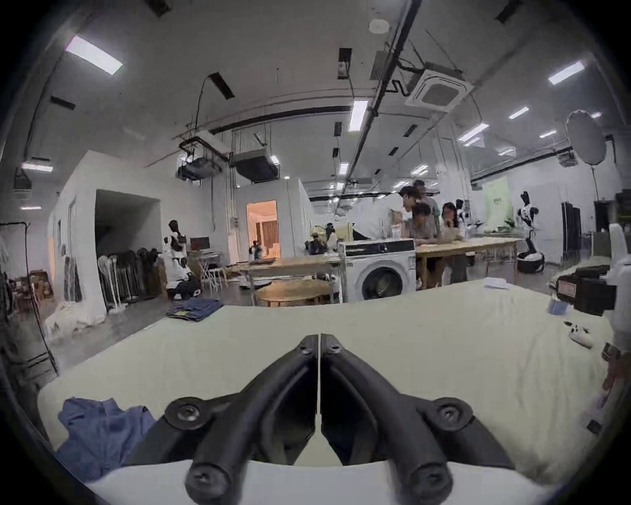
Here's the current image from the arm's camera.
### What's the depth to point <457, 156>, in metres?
~4.915 m

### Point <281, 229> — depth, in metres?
~6.321 m

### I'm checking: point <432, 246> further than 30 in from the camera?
Yes

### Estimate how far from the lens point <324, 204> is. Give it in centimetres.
~848.4 cm

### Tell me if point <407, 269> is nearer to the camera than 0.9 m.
No

